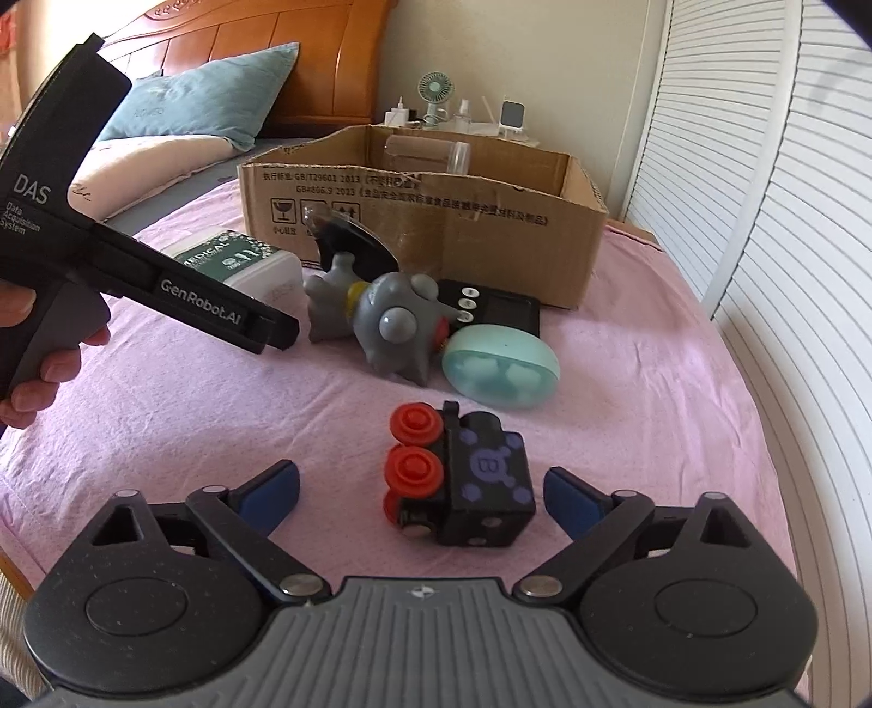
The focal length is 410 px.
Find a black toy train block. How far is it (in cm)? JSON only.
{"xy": [455, 475], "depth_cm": 11.9}
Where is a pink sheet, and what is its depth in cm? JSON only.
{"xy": [168, 412], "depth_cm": 17.3}
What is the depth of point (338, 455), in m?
0.166
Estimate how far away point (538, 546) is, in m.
0.139
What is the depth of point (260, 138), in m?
1.072
